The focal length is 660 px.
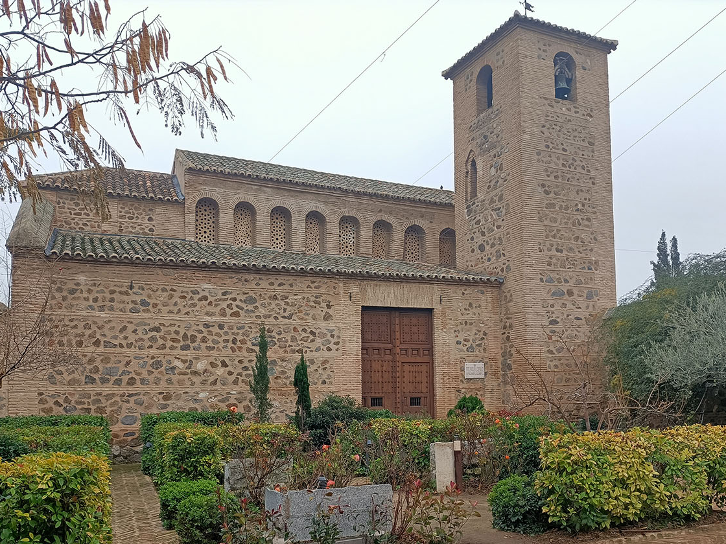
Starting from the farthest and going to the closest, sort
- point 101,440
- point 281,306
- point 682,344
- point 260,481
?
point 281,306, point 682,344, point 101,440, point 260,481

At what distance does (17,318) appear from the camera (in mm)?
10007

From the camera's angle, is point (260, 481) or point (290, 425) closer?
point (260, 481)

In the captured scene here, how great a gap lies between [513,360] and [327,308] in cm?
510

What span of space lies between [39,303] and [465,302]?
9965mm

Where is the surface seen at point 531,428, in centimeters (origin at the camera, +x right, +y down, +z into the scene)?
(264, 246, 1036)

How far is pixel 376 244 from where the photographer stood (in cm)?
2050

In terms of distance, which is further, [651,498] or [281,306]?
[281,306]

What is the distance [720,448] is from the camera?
810 cm

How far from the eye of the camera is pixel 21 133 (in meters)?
4.51

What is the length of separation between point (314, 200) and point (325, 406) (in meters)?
7.90

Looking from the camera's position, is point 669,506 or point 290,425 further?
point 290,425

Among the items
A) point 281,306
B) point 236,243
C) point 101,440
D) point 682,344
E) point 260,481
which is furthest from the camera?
point 236,243

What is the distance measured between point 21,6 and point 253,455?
5684mm

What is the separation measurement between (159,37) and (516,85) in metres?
14.3

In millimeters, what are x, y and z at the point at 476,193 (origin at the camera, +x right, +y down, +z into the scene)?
(3244, -2238, 18940)

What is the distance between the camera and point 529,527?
750 centimetres

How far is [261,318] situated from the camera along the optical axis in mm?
15101

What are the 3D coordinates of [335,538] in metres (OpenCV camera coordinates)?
(-0.25, 2.45, 6.09)

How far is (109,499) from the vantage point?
228 inches

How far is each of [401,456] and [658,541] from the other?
3853 millimetres

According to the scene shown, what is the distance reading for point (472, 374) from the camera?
677 inches

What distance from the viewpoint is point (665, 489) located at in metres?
7.59
